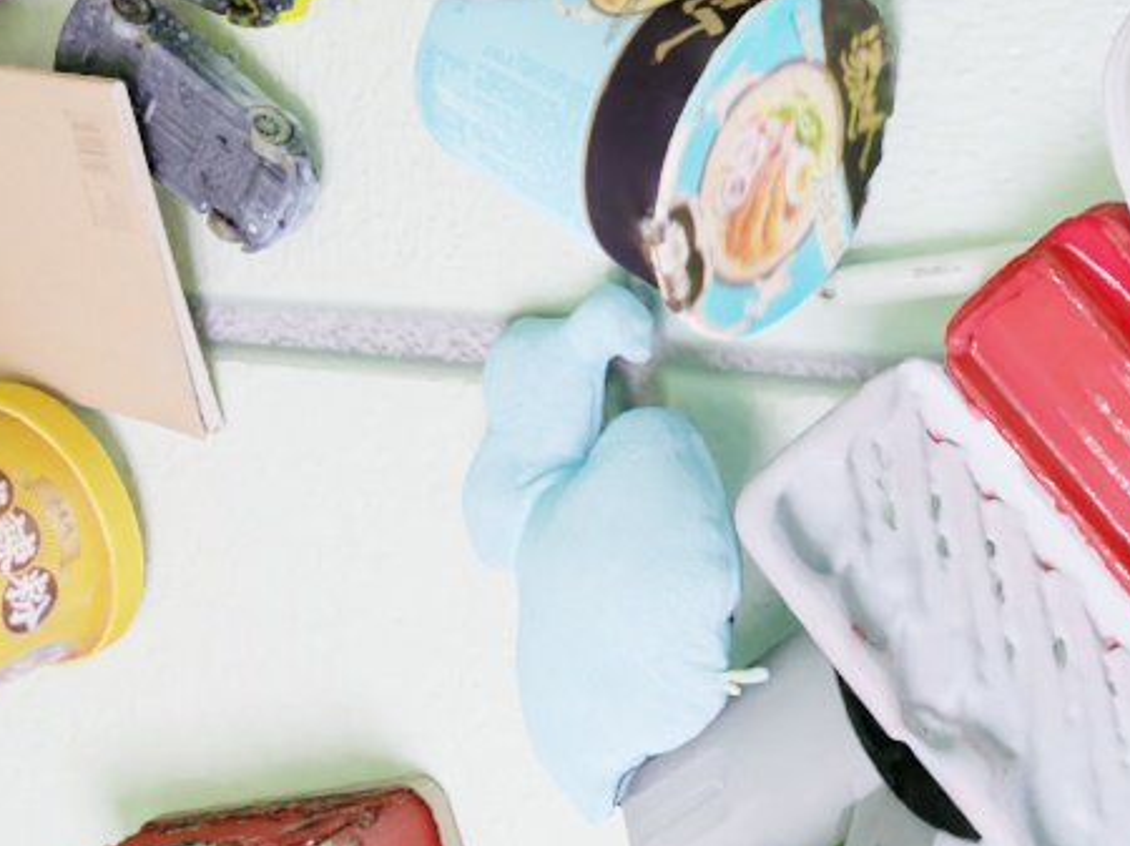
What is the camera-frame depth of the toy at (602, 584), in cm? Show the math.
Edges: (524, 316), (656, 758)
Real size across the line of sight ≈ 14.7 cm
Size in the image = √((656 − 524)² + (758 − 316)²) = 461 px
Focal length ≈ 2300 px
Depth = focal length × real size / size in the image = 2300 × 14.7 / 461 = 73.3 cm
